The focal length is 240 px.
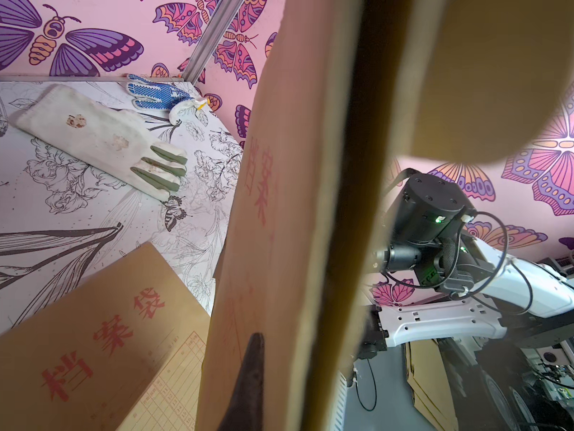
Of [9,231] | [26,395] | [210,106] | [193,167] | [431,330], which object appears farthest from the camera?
[210,106]

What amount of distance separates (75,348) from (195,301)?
16.6cm

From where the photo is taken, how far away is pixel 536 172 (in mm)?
606

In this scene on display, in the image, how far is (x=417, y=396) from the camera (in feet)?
2.575

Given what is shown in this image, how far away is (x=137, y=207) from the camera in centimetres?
41.2

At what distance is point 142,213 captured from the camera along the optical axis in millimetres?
415

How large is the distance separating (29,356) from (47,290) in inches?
2.70

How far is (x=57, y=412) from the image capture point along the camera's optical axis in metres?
0.239

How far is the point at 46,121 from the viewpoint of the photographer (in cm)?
35.6

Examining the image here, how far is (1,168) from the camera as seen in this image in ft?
0.959

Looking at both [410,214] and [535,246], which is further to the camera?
[535,246]

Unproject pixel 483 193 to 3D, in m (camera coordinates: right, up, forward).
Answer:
(0.492, 0.053, 0.654)

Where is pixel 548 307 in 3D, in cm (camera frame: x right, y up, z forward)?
(39.1, -12.9, 40.2)

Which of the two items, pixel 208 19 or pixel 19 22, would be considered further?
pixel 208 19

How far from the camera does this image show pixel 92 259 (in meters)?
0.326

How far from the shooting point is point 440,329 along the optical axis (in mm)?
485

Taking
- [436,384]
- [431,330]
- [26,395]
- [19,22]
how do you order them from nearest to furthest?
[26,395], [19,22], [431,330], [436,384]

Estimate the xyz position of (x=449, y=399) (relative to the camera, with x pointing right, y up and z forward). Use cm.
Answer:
(57.5, -61.5, 92.9)

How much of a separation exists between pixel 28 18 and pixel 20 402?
48.9cm

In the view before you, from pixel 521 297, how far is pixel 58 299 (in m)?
0.642

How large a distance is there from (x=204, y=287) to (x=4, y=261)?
10.37 inches

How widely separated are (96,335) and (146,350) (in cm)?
6.5

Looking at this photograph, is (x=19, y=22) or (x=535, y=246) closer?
(x=19, y=22)
